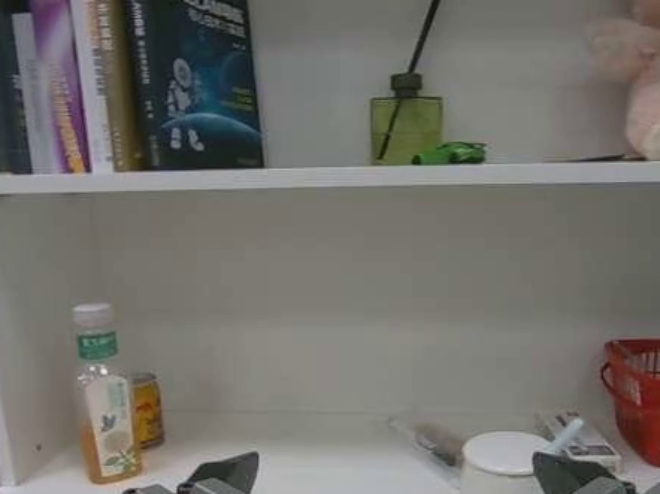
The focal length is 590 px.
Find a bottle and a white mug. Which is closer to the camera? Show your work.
Bottle: at (106, 432), depth ≈ 66.0 cm
White mug: at (499, 481), depth ≈ 49.3 cm
Comparison: 49.3 < 66.0
Answer: white mug
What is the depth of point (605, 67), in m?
0.652
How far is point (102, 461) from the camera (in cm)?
66.3
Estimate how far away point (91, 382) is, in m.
0.641
